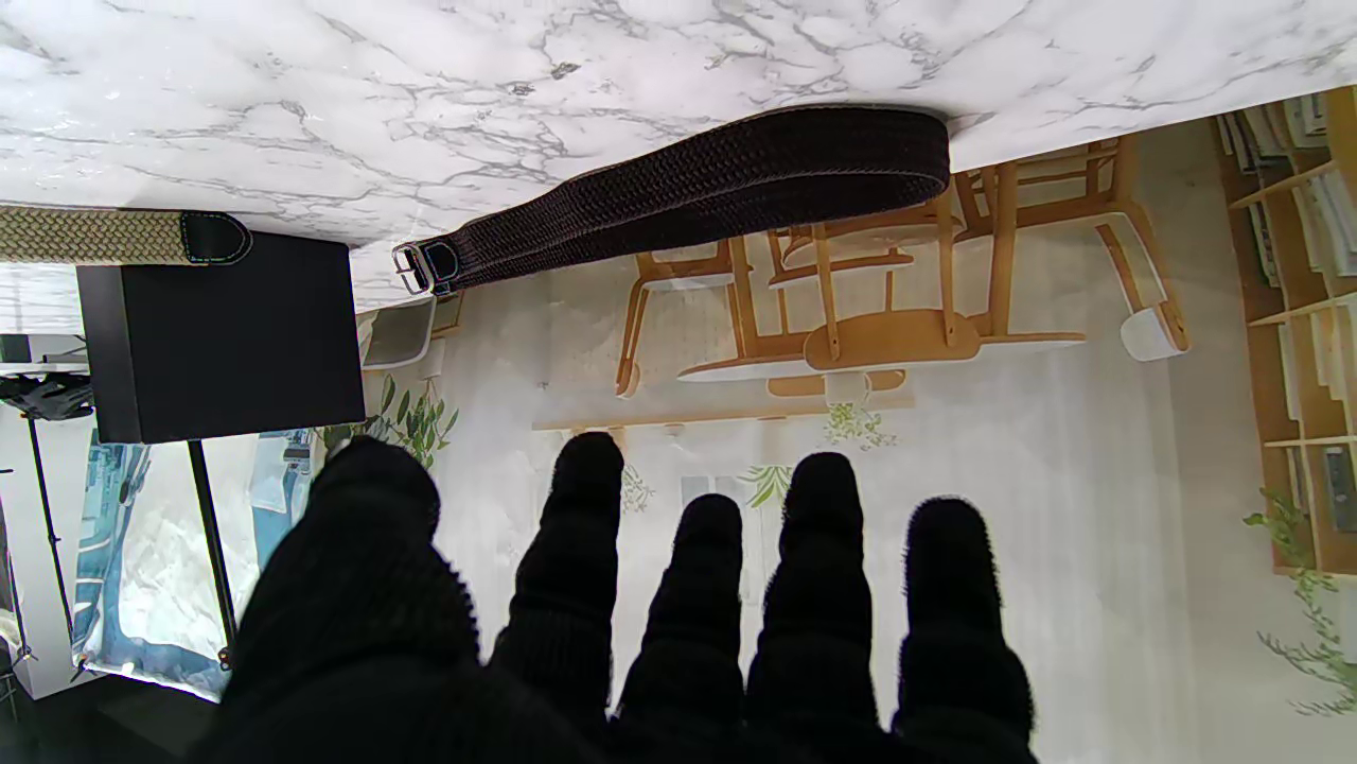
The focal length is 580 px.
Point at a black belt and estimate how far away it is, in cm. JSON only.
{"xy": [798, 166], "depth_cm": 29.3}
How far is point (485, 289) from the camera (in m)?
0.893
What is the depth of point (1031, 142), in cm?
36.0
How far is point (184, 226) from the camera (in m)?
0.369
